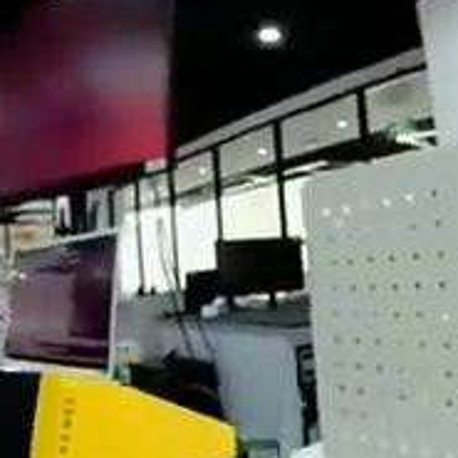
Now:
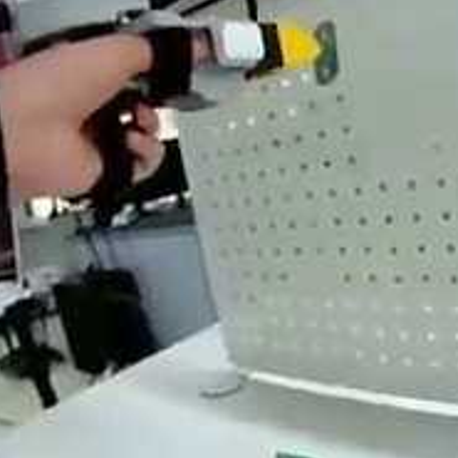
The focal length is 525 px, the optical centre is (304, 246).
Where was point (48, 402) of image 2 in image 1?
out of view
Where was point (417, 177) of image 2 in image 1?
out of view
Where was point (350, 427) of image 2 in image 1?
out of view
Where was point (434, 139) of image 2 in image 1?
out of view
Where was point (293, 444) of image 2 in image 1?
out of view
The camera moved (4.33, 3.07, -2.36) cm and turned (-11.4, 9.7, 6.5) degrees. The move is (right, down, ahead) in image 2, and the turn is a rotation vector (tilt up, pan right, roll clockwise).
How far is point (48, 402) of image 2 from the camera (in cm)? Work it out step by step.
In image 1: out of view, so can't triangulate
Depth ~ 89.2 cm
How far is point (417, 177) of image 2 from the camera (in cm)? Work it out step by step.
In image 1: out of view, so can't triangulate
Depth ~ 39.8 cm
